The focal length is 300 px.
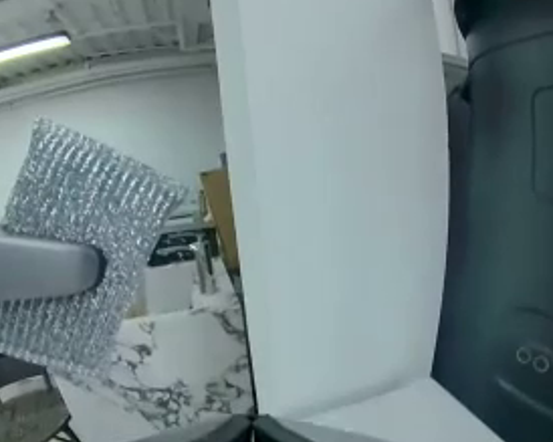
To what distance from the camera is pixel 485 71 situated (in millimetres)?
349

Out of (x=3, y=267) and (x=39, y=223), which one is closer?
(x=3, y=267)

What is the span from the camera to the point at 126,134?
12.012 feet

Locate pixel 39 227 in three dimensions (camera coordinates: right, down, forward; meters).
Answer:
(-0.116, 0.000, 0.125)

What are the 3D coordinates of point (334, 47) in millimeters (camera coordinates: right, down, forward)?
(60, -178, 295)

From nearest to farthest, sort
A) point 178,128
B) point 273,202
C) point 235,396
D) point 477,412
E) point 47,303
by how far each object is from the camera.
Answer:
point 47,303
point 273,202
point 477,412
point 235,396
point 178,128

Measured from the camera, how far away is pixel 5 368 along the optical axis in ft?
2.711

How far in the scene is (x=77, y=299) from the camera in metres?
0.128

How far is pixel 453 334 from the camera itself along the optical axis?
0.418 metres

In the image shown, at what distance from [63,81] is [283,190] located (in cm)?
435.8

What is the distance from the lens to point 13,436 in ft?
2.132

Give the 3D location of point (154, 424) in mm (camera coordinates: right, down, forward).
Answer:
(-303, 506, 617)

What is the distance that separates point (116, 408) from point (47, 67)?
14.958ft

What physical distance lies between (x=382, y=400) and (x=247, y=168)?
321 mm

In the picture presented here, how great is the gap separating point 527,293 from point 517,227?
83 millimetres

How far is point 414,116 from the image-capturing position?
0.330 m

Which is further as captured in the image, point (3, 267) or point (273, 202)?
point (273, 202)

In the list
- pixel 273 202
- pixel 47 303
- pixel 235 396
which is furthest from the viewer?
pixel 235 396

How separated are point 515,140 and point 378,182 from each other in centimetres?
18.9

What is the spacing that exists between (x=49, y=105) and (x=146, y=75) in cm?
136.4

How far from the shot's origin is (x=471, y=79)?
1.236 feet

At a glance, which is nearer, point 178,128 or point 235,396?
point 235,396

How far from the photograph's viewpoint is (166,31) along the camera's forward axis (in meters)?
3.205
